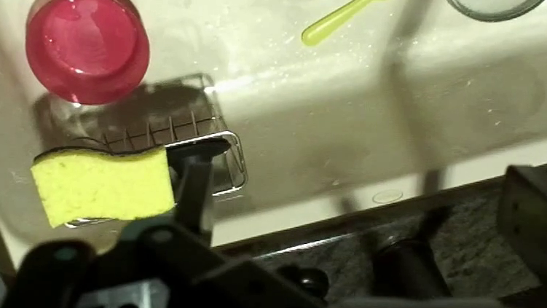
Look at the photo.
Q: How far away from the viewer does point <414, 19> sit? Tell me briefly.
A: Around 0.646 meters.
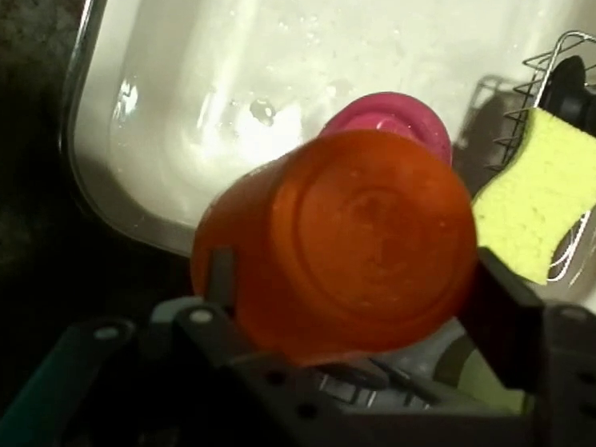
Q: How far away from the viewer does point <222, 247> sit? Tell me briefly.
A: Around 0.164 meters.
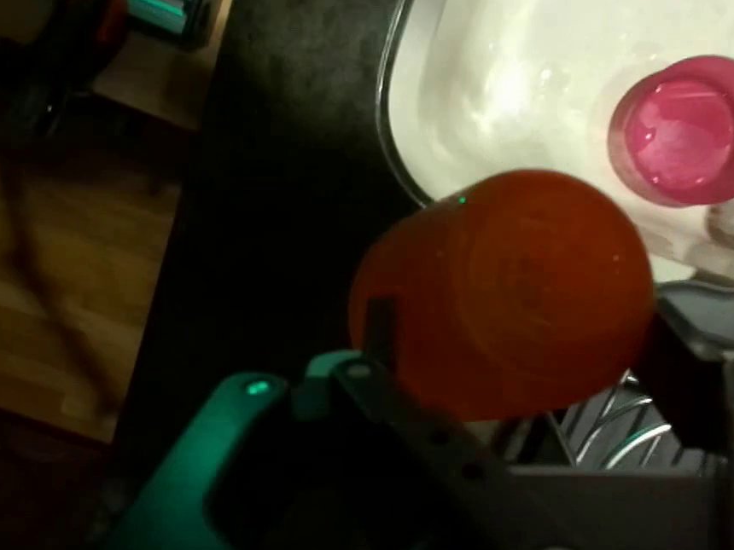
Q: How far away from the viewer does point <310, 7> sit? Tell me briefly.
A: Around 0.336 meters.
